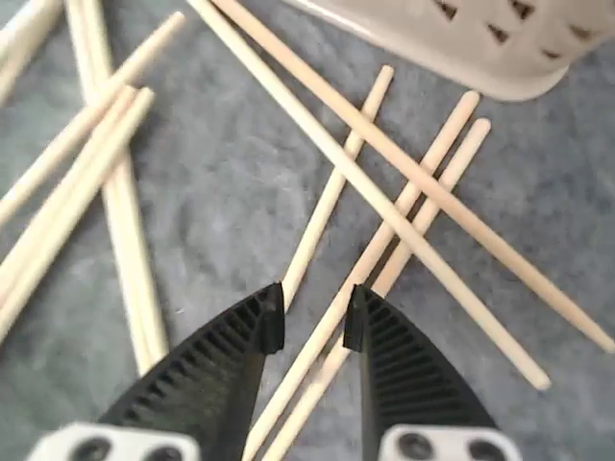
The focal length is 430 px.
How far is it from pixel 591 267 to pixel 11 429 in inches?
8.76

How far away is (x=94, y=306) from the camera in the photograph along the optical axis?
0.530ft

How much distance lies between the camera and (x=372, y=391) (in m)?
0.091

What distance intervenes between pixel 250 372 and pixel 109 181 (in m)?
0.095

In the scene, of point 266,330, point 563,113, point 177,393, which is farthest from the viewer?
point 563,113

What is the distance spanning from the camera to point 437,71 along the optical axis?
15.0 centimetres

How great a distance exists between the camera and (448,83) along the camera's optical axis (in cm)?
15.0

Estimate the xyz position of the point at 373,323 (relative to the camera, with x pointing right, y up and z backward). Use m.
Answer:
(0.015, -0.024, -0.113)

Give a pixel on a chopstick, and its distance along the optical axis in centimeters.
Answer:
(380,245), 15.1 centimeters

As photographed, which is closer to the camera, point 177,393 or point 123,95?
point 177,393

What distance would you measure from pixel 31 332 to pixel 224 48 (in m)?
0.128

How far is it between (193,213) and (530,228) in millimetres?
119

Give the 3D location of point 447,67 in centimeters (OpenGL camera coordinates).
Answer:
(4.4, 5.6, -14.8)

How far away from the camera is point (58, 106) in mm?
160

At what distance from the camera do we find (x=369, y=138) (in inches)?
5.91

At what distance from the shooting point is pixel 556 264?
0.150m

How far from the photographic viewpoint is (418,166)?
0.149m

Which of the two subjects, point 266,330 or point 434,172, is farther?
point 434,172
